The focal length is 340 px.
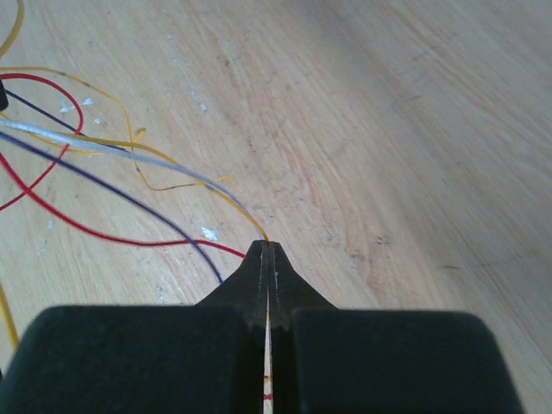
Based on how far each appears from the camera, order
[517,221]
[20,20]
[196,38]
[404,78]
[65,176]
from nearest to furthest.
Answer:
[517,221] < [404,78] < [196,38] < [65,176] < [20,20]

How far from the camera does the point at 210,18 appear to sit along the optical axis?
29.1 centimetres

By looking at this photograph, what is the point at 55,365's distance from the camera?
0.03 metres

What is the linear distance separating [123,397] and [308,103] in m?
0.25

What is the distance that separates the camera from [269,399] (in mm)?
75

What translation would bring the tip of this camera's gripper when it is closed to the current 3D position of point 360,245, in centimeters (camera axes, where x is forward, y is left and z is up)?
(8.6, -6.3, -0.7)

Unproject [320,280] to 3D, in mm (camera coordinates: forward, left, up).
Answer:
(240, -30, -51)

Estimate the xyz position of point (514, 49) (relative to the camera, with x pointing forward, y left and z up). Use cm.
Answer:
(22.0, -15.5, 10.5)

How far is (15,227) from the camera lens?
32.9 centimetres

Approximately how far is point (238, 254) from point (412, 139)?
151 mm

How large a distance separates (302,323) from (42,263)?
1.183 ft

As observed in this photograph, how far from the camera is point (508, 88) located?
21.8 centimetres

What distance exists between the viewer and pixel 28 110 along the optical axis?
1.121 feet

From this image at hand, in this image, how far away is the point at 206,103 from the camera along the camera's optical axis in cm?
28.3

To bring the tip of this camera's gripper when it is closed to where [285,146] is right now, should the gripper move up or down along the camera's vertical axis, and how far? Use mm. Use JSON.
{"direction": "up", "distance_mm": 66}

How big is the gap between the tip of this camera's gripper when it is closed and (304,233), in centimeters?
10.1

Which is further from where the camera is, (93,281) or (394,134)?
(93,281)

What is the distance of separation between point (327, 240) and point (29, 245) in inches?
11.22

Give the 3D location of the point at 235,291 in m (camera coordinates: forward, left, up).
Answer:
(0.088, 0.011, -0.022)

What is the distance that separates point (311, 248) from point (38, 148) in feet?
0.95

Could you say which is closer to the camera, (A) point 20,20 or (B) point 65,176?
(B) point 65,176

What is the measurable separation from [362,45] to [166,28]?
17.8 cm

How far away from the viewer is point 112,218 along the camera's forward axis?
29.7cm

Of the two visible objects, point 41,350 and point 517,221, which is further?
point 517,221

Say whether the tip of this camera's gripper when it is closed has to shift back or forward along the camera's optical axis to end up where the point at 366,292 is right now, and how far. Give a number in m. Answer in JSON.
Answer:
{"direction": "forward", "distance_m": 0.081}

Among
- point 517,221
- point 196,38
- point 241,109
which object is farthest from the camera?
point 196,38

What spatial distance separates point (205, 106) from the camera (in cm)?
28.3
